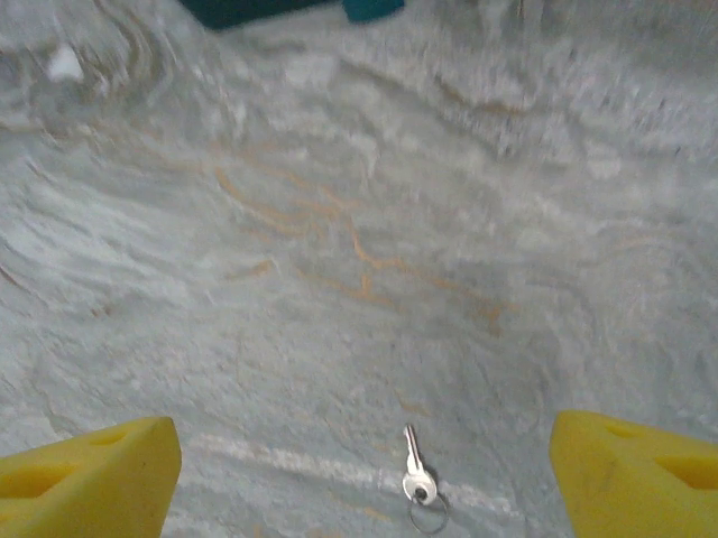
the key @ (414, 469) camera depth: 17.4 cm
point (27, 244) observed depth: 22.3 cm
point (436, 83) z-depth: 17.8 cm
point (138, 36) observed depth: 21.2 cm
